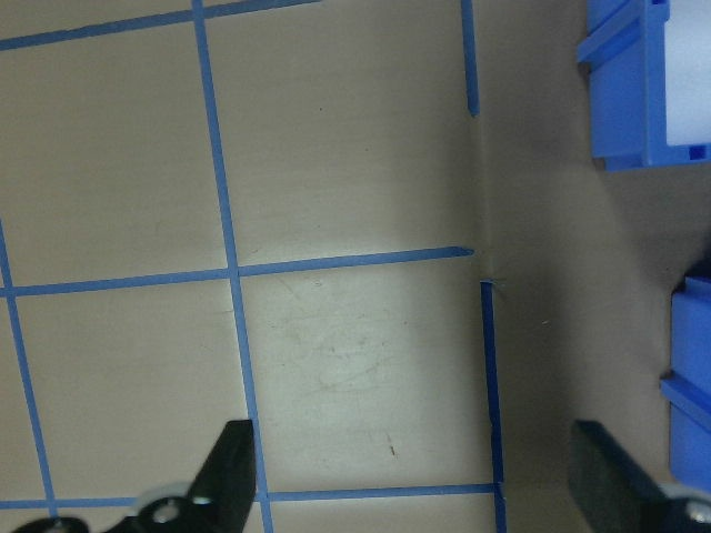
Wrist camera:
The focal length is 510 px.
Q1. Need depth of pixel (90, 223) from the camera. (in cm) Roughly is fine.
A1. approx. 51 centimeters

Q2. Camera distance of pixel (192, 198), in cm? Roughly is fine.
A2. approx. 50 centimeters

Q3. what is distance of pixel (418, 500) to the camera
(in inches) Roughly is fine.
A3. approx. 20 inches

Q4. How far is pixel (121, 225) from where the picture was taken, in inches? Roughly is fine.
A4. approx. 20 inches

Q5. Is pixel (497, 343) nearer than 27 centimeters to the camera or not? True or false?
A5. false

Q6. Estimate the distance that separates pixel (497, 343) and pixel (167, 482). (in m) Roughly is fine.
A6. approx. 0.37 meters

